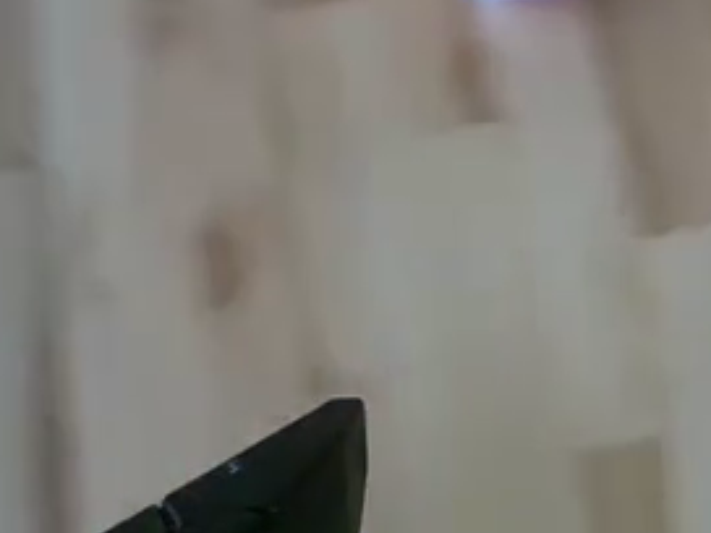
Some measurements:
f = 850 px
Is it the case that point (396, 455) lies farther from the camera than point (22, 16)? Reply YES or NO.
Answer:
NO.
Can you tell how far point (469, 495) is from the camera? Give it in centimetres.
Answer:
Close to 31 cm.
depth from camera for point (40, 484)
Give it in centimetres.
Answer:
35 cm or so.
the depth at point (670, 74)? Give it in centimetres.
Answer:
Looks like 34 cm.
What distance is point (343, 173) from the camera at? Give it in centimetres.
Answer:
Its depth is about 35 cm.
